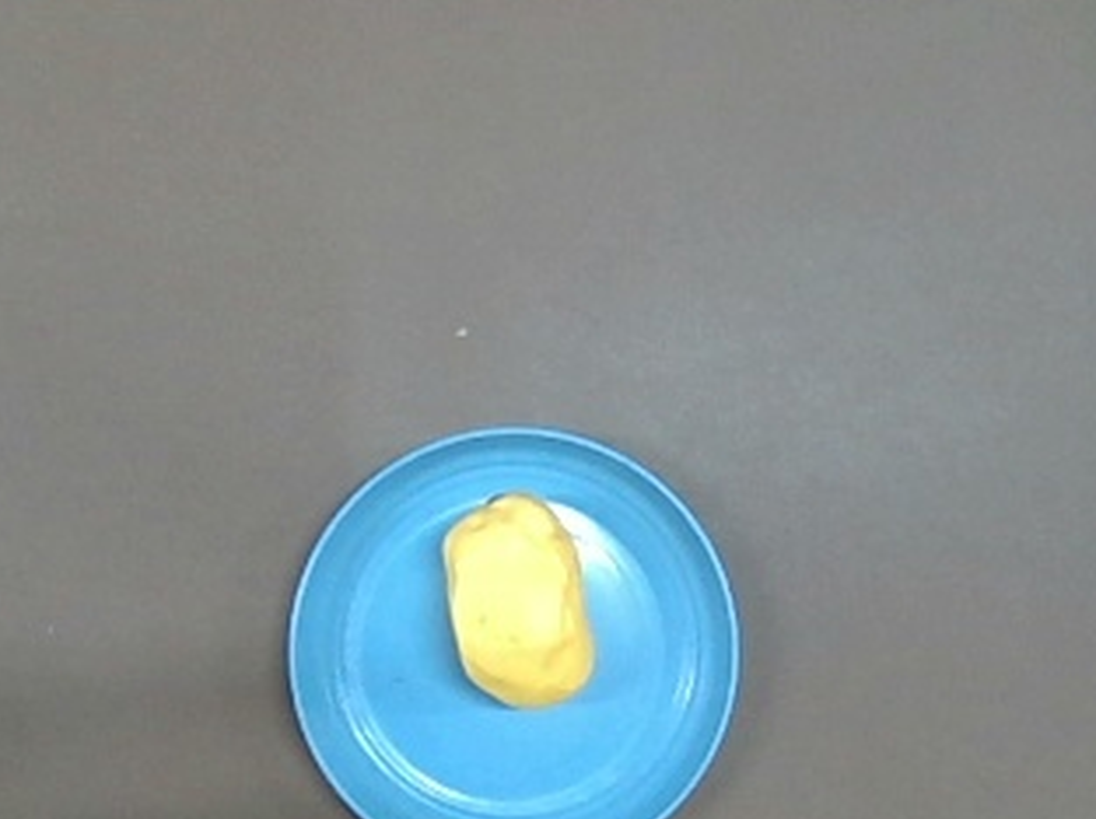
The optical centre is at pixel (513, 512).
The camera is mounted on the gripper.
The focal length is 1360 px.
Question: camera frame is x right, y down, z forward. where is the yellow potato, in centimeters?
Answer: (-0.2, 1.9, 56.6)

